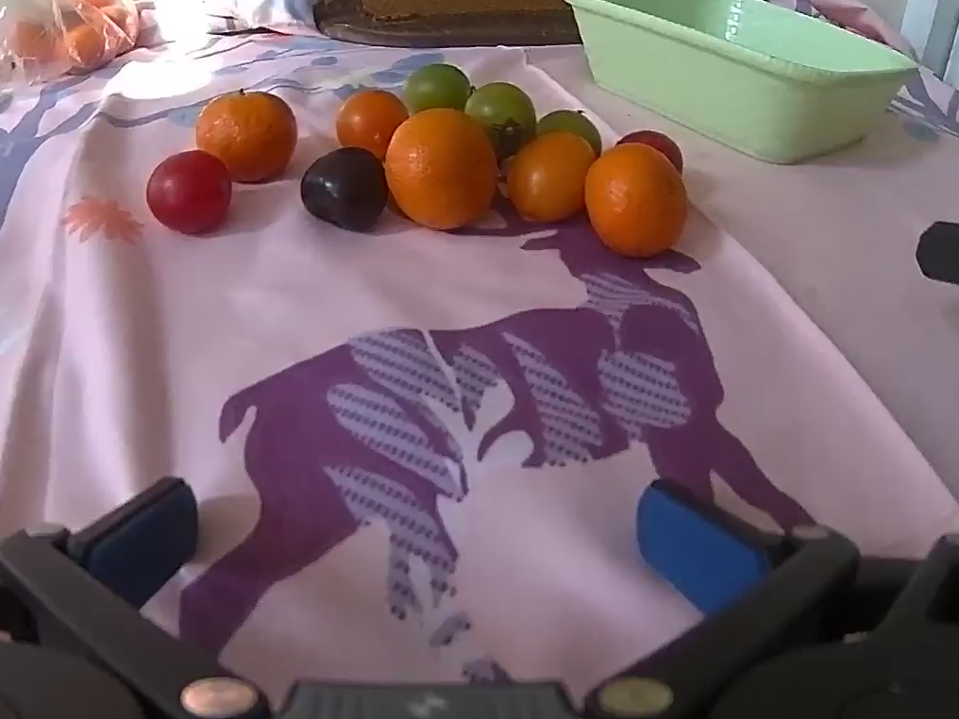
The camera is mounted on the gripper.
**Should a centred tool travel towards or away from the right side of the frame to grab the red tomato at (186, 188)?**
away from

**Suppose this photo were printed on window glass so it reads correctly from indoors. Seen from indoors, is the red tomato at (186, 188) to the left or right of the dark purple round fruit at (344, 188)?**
left

